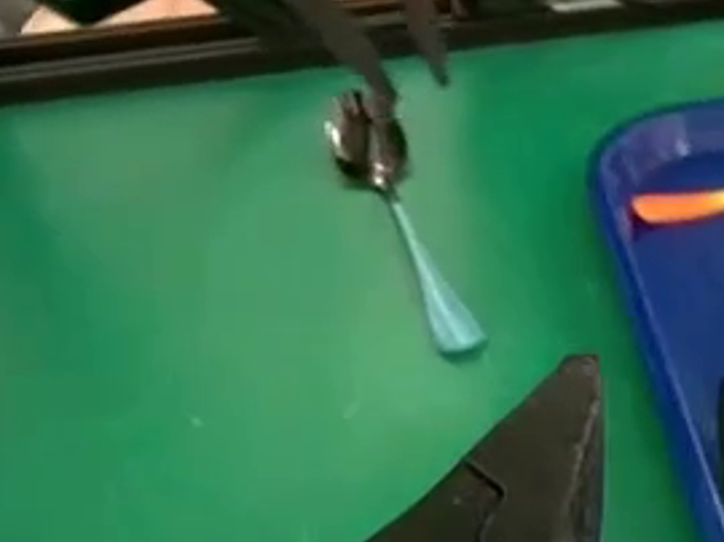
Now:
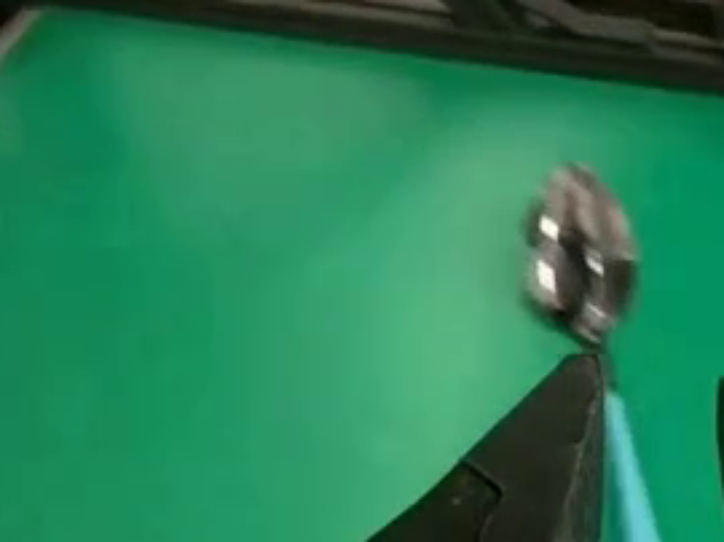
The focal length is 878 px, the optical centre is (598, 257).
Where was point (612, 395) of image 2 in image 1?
[398, 205]
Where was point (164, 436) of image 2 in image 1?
[103, 291]
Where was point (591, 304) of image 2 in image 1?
[374, 160]
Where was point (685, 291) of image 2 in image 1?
[444, 148]
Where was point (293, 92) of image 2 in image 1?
[157, 114]
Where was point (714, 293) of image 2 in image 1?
[464, 145]
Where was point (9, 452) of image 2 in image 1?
[2, 321]
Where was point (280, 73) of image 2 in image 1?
[145, 107]
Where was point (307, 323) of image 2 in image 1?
[188, 220]
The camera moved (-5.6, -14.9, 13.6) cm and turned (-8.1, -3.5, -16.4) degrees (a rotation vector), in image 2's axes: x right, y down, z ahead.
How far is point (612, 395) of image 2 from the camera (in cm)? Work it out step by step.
In image 1: (398, 205)
Lens distortion: small
With the camera's turn undone = (398, 205) rotated by (8.1, 3.5, 16.4) degrees = (490, 34)
Disparity in y = 34 - 395 = -361 px
Pixels from centre = 34 - 257 = -223 px
Depth = (focal length × move down - pixels from centre × move ahead) / disparity = (878 × (-14.9) - (-223) × 13.6) / (-361) = (-13082.2 - (-3032.8)) / (-361) = -10049.4 / (-361) = 27.8 cm
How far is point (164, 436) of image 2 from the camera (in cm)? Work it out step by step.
In image 1: (103, 291)
Lens distortion: small
With the camera's turn undone = (103, 291) rotated by (8.1, 3.5, 16.4) degrees = (192, 37)
Disparity in y = 37 - 436 = -399 px
Pixels from centre = 37 - 257 = -220 px
Depth = (focal length × move down - pixels from centre × move ahead) / disparity = (878 × (-14.9) - (-220) × 13.6) / (-399) = (-13082.2 - (-2992)) / (-399) = -10090.2 / (-399) = 25.3 cm
